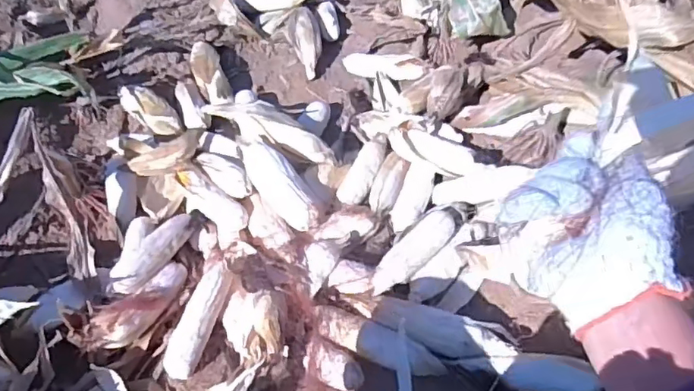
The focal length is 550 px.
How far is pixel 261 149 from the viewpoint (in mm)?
971

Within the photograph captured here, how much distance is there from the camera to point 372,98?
49.33 inches

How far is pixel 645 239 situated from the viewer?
331mm

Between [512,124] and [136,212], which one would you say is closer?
[136,212]

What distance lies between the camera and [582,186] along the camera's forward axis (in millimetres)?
358

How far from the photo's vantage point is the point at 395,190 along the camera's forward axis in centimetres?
104.6

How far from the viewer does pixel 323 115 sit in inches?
46.08

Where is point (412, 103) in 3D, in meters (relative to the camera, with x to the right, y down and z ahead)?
(0.135, -0.196, 1.192)

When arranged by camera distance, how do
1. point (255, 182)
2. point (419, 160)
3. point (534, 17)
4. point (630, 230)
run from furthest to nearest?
point (534, 17) → point (419, 160) → point (255, 182) → point (630, 230)

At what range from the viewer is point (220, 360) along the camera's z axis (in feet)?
2.821

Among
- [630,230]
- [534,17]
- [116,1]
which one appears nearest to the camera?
[630,230]

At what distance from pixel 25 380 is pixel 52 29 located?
102.0 centimetres

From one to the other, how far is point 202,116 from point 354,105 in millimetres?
343

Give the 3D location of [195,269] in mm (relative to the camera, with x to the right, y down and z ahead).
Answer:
(-263, 127, 931)

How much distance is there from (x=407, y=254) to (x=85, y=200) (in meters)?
0.607

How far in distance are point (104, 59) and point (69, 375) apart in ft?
2.723

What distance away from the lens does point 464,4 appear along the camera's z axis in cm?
117.6

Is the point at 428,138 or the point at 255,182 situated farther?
the point at 428,138

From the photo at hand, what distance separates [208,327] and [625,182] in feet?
2.164

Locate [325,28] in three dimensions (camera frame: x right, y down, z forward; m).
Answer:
(-0.056, -0.416, 1.367)

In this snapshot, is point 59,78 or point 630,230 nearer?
point 630,230

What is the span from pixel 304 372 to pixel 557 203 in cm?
57.4

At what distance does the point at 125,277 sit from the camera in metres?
0.849
